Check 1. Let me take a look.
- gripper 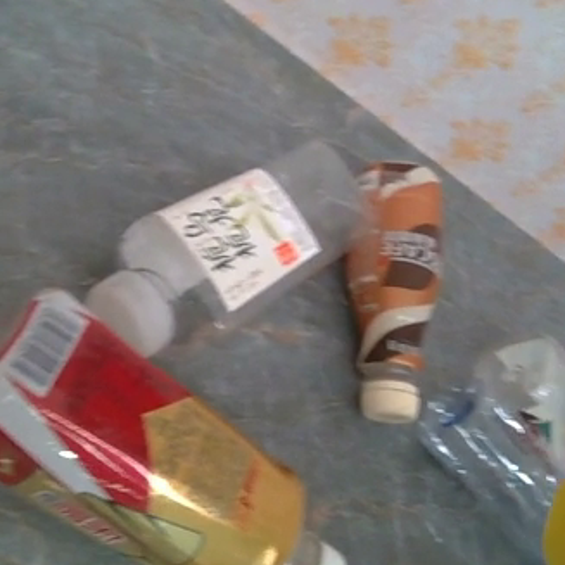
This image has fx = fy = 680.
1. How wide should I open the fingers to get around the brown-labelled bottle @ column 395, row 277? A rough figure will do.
About 53 mm.
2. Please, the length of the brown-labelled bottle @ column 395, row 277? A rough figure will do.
About 167 mm.
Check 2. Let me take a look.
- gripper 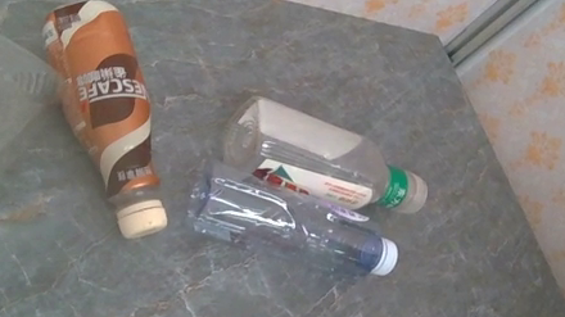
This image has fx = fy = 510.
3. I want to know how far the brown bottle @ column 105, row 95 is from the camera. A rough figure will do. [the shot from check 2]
About 333 mm.
